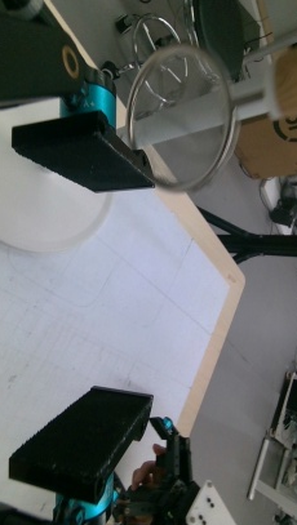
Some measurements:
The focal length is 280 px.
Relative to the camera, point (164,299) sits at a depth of 0.52 m.
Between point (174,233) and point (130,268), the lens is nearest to point (130,268).
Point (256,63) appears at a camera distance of 1.95 m.
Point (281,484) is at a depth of 2.98 m.
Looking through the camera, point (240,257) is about 1.46 m away.
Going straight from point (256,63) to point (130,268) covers 2.20 m.
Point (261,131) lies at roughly 1.65 m from the camera.
